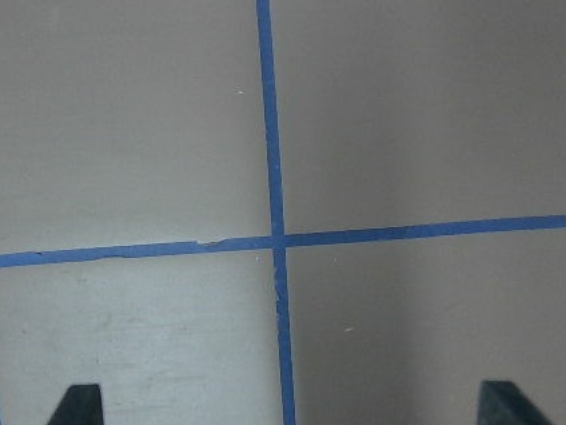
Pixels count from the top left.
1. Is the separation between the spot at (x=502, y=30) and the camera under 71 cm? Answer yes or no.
Yes
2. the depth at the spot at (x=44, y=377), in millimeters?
486 mm
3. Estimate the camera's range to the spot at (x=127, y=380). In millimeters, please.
488 mm
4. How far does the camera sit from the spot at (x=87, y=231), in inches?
18.9 in
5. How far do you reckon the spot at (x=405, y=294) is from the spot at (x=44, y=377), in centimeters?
29.5 cm
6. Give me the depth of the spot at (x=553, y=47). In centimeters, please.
48.5 cm
